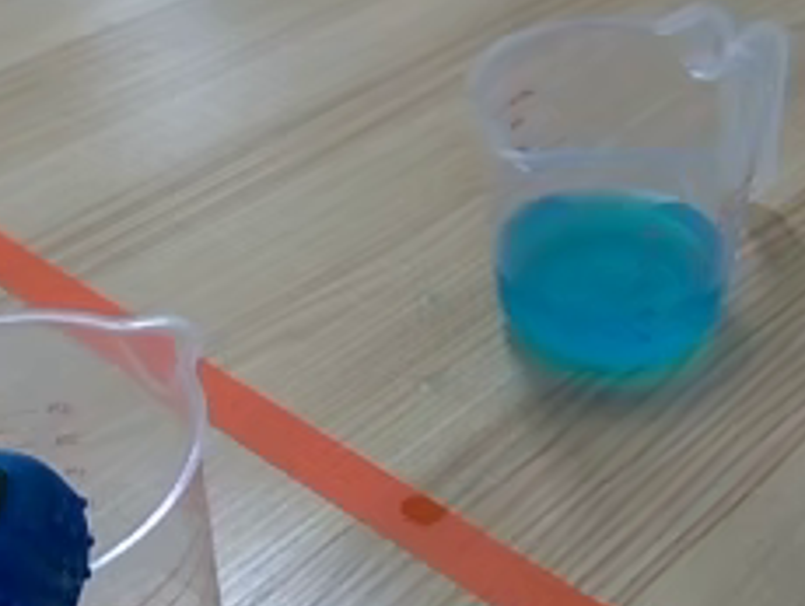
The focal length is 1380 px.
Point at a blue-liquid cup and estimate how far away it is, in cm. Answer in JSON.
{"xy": [617, 190], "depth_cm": 39.8}
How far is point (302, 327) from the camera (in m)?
0.47
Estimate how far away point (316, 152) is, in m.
0.55
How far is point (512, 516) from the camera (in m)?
0.40
